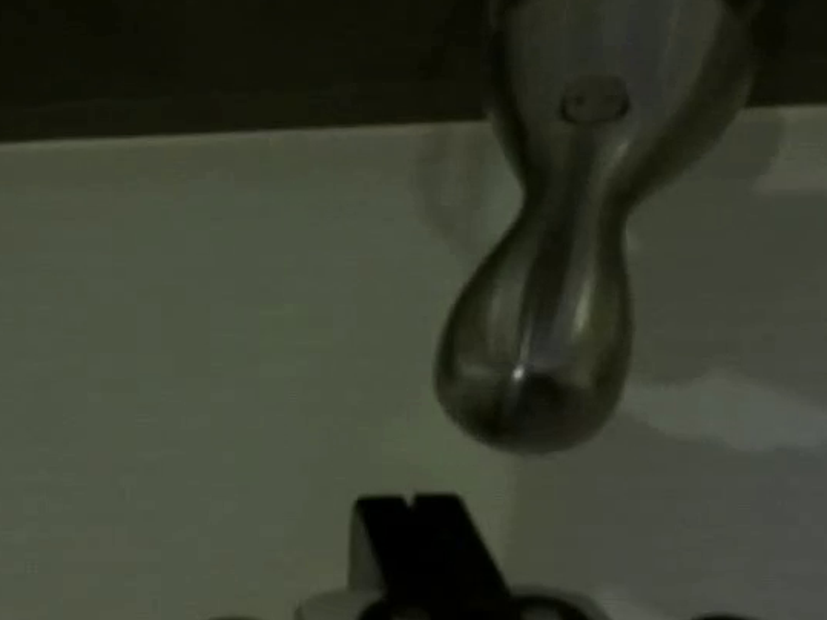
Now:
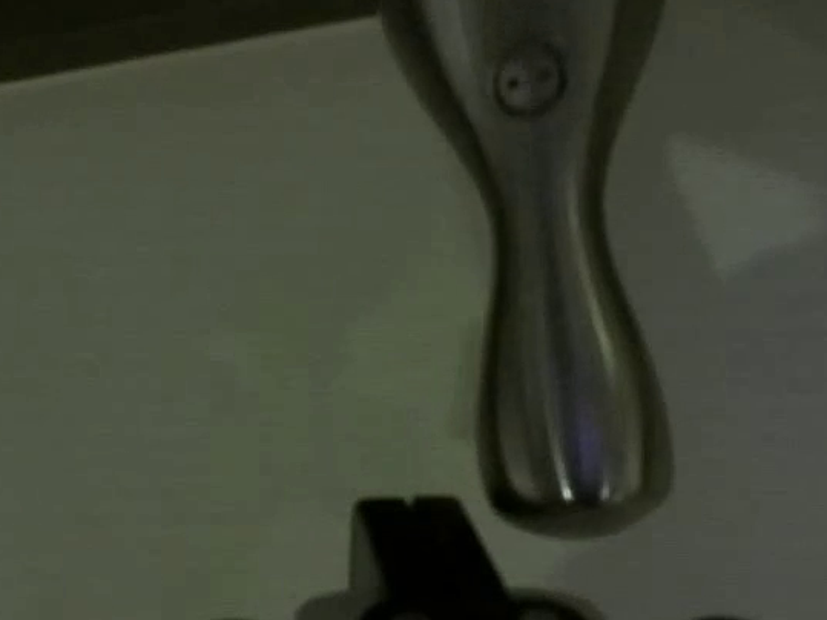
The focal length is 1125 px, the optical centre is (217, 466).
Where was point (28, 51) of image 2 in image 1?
[152, 114]
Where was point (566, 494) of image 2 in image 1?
moved
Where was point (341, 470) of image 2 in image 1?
hidden
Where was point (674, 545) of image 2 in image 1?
out of view
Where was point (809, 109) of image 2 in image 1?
out of view
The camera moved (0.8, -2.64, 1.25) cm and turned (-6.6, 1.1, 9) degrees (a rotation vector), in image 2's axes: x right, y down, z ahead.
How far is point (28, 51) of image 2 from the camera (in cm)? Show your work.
Match in image 1: (152, 114)
Lens distortion: small
Corrected for the turn = (152, 114) rotated by (6.6, -1.1, -9) degrees = (60, -17)
Disparity in y = -17 - 51 = -68 px
Pixels from centre = -17 - 466 = -483 px
Depth = (focal length · move down - pixels from centre · move ahead) / disparity = (1125 · (-2.64) - (-483) · 1.25) / (-68) = (-2970 - (-603.75)) / (-68) = -2366.25 / (-68) = 34.8 cm
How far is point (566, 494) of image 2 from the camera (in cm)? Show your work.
Match in image 1: it moved, so can't triangulate
Depth ≈ 15.6 cm
